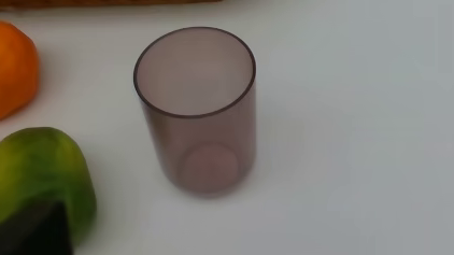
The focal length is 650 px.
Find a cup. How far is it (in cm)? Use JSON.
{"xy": [194, 76], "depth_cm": 40.8}
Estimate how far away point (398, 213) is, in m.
0.417
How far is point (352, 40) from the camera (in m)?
0.530
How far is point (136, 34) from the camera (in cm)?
53.1
